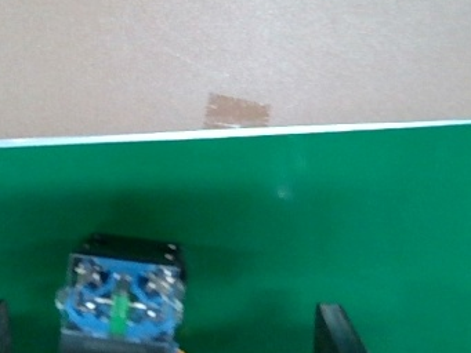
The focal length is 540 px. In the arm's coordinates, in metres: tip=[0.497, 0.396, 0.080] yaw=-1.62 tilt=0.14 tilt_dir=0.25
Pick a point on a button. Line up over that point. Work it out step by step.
Button: pixel (119, 298)
Going straight down, the gripper lands at: (167, 319)
Gap right in the image ≈ -0.012 m
Gap up in the image ≈ 0.009 m
Image right, in the arm's axes = (cos(yaw), sin(yaw)) = (cos(-1.62), sin(-1.62)) = (-0.049, -0.999)
Image up, in the arm's axes = (-sin(yaw), cos(yaw)) = (0.999, -0.049)
Move = gap right × image right + gap up × image up = -0.012 × (-0.049, -0.999) + 0.009 × (0.999, -0.049) = (0.010, 0.012) m
Target = tip + move = (0.497, 0.396) + (0.010, 0.012) = (0.507, 0.408) m
Distance to move = √(0.010² + 0.012²) = 0.016 m
Already lined up (within 0.02 m)? 0.016 < 0.02, so yes
